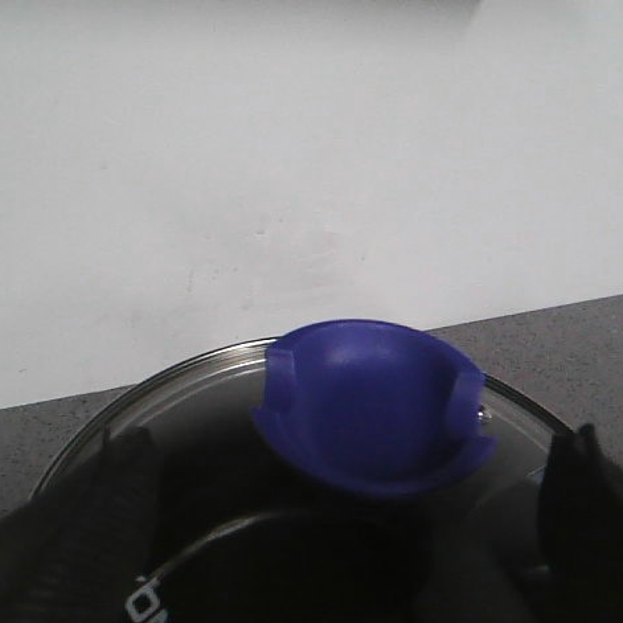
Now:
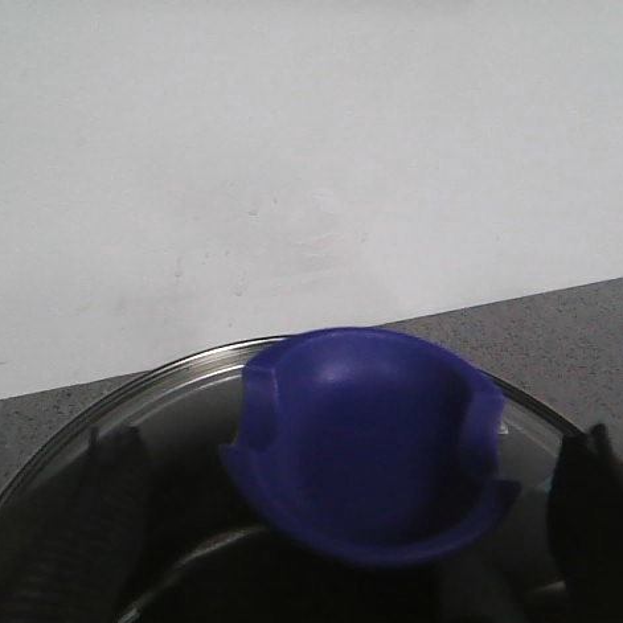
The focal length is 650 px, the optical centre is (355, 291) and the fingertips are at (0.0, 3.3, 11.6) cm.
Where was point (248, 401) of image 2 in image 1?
[271, 377]
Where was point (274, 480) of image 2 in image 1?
[294, 434]
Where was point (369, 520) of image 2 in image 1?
[371, 469]
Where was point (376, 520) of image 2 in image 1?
[377, 469]
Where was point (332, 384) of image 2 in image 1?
[340, 365]
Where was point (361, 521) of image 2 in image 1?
[365, 470]
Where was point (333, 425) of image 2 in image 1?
[341, 399]
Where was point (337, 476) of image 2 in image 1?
[345, 437]
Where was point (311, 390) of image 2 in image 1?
[322, 370]
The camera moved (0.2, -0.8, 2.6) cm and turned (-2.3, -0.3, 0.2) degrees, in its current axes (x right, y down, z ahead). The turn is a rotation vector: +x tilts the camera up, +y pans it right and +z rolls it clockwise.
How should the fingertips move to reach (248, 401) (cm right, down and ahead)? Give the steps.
In image 1: (271, 377)
Lens distortion: small
Corrected for the turn = (271, 377) rotated by (2.3, 0.3, -0.2) degrees = (275, 351)
Parallax in y = 351 - 401 = -50 px
Pixels from centre = 351 - 291 = 60 px
Depth = (focal length * move down - pixels from centre * move ahead) / parallax = (650 * (-0.8) - 60 * 2.6) / (-50) = (-520 - 156) / (-50) = -676 / (-50) = 13.5 cm
Right of the camera = (x - centre x) * depth / focal length = (248 - 355) * 13.5 / 650 = -2.2 cm
Down from the camera = (y - centre y) * depth / focal length = (401 - 291) * 13.5 / 650 = 2.3 cm
Offset = (right, down, depth) - fingertips = (-2.2, 2.3, 13.5) - (0.0, 3.3, 11.6) = (-2.2, -1.0, 1.9) cm
Between the fingers? no
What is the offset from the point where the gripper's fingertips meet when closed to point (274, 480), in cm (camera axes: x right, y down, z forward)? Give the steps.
In image 1: (294, 434)
Lens distortion: small
Corrected for the turn = (294, 434) rotated by (2.3, 0.3, -0.2) degrees = (298, 407)
Parallax in y = 407 - 480 = -73 px
Pixels from centre = 407 - 291 = 116 px
Depth = (focal length * move down - pixels from centre * move ahead) / parallax = (650 * (-0.8) - 116 * 2.6) / (-73) = (-520 - 301.6) / (-73) = -821.6 / (-73) = 11.3 cm
Right of the camera = (x - centre x) * depth / focal length = (274 - 355) * 11.3 / 650 = -1.4 cm
Down from the camera = (y - centre y) * depth / focal length = (480 - 291) * 11.3 / 650 = 3.3 cm
Offset = (right, down, depth) - fingertips = (-1.4, 3.3, 11.3) - (0.0, 3.3, 11.6) = (-1.4, 0.0, -0.3) cm
Between the fingers? yes
